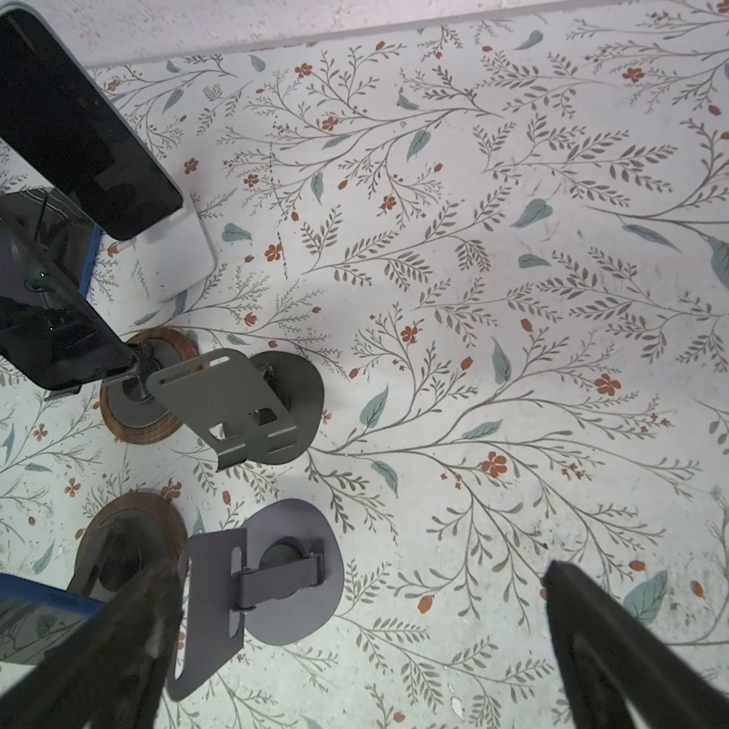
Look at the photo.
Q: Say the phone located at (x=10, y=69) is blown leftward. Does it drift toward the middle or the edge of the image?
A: The edge
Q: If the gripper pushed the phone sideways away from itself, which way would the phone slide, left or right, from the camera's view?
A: Left
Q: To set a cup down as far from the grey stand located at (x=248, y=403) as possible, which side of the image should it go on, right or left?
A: Right
